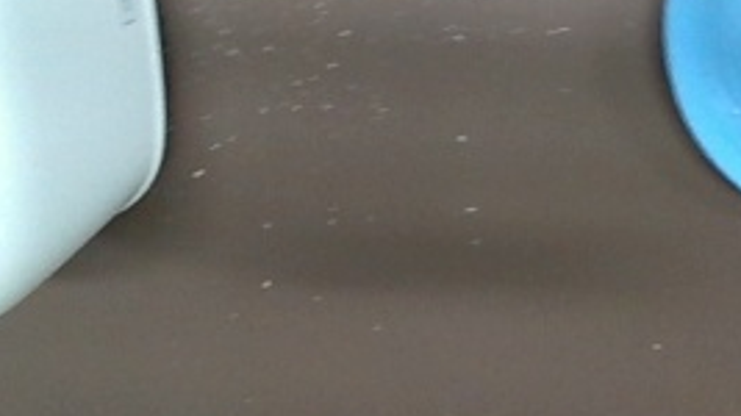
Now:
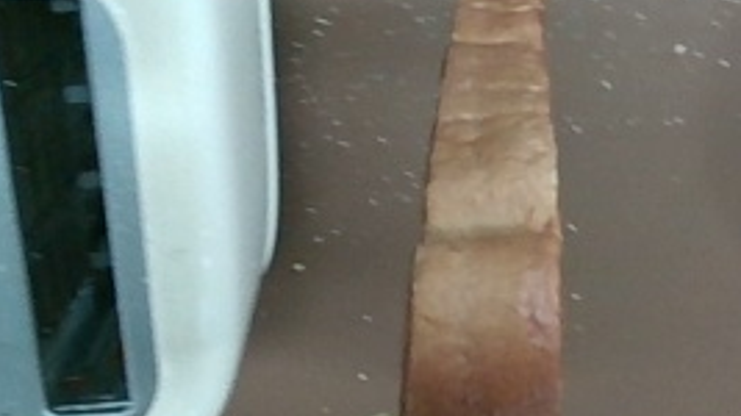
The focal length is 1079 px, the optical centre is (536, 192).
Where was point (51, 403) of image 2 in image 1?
out of view
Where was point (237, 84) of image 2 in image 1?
out of view
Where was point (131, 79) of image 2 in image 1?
out of view
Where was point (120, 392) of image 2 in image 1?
out of view
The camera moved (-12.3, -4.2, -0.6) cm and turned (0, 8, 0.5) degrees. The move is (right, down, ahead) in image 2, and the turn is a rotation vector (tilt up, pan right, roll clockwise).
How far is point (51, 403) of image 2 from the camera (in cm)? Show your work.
In image 1: out of view, so can't triangulate
Depth ≈ 32.7 cm
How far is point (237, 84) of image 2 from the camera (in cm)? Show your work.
In image 1: out of view, so can't triangulate
Depth ≈ 34.3 cm
